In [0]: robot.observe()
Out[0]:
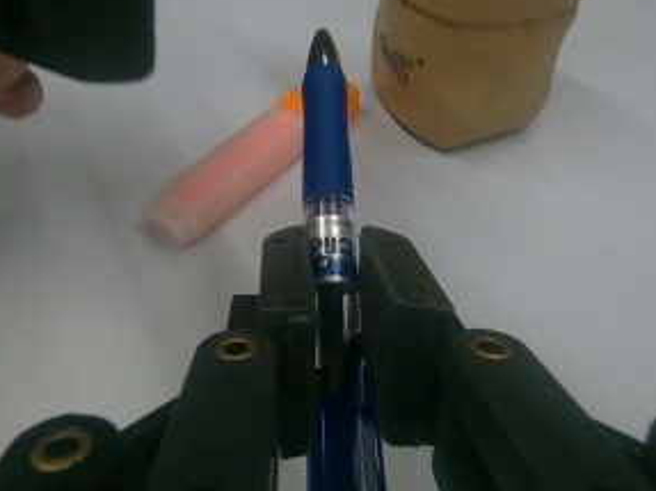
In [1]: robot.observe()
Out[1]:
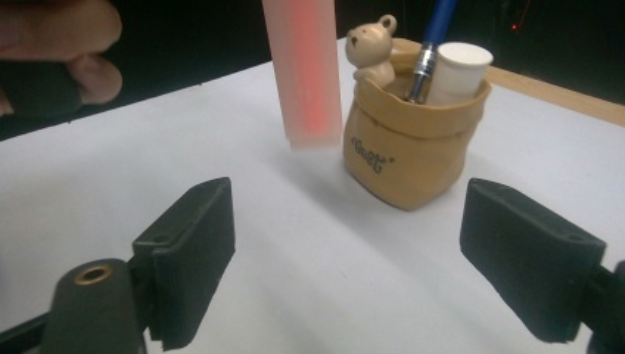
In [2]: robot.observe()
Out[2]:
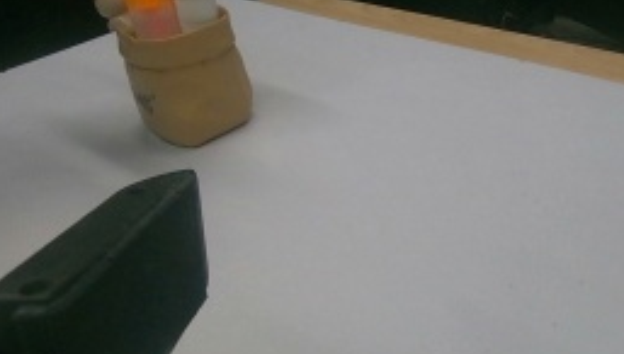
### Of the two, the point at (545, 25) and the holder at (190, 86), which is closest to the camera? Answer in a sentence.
The holder at (190, 86) sits closer.

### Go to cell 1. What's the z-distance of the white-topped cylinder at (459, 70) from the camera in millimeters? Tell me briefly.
About 163 millimeters.

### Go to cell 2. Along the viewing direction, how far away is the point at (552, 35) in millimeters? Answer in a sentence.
The point at (552, 35) sits about 2027 millimeters away.

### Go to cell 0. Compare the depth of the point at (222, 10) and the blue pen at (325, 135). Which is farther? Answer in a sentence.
The farther one is the point at (222, 10).

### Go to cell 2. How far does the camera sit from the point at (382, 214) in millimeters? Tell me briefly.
Roughly 284 millimeters.

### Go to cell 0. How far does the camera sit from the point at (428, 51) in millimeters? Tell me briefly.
Depth: 197 millimeters.

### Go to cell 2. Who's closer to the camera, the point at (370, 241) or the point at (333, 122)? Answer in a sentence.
The point at (370, 241) sits closer.

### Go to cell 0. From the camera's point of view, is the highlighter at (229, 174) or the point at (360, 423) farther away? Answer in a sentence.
I'd go with the highlighter at (229, 174).

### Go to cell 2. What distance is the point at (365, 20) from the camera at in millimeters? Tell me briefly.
Approximately 581 millimeters.

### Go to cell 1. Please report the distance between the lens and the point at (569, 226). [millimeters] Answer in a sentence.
I'd say 69 millimeters.

